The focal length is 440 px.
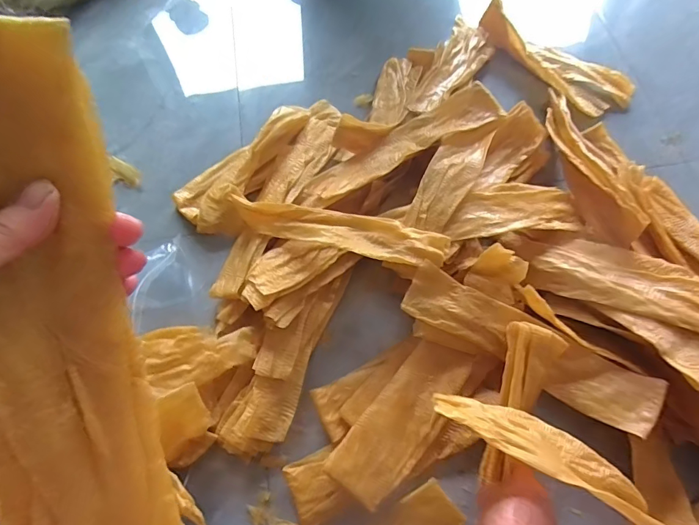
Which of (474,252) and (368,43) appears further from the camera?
(368,43)

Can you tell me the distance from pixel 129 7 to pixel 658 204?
1.179 meters

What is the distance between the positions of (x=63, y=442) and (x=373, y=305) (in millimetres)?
505

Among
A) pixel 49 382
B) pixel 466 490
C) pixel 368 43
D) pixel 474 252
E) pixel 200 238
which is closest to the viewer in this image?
pixel 49 382

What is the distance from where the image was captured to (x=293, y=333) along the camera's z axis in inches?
24.88

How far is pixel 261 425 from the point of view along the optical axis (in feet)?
1.913

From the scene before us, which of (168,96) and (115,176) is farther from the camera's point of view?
(168,96)

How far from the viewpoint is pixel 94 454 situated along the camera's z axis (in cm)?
23.1

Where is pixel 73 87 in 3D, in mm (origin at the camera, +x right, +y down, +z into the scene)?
(-126, -80, 200)

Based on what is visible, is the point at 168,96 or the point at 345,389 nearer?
the point at 345,389

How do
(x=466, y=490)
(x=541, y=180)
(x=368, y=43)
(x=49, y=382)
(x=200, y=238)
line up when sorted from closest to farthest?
1. (x=49, y=382)
2. (x=466, y=490)
3. (x=200, y=238)
4. (x=541, y=180)
5. (x=368, y=43)

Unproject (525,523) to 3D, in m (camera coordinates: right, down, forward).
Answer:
(0.178, 0.263, 0.442)

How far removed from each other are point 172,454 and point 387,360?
12.26 inches

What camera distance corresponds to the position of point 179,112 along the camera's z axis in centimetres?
85.7

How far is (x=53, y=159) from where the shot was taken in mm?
201

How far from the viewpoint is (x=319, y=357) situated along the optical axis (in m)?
0.665

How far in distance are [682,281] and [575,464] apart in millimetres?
293

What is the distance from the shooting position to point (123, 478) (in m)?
0.239

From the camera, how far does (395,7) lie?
1018 millimetres

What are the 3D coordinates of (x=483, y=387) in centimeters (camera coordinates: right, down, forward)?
(18.8, 17.5, 61.5)

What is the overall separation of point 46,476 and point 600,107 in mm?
966

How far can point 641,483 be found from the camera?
57.0 centimetres

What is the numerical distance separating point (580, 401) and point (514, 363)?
0.135 meters
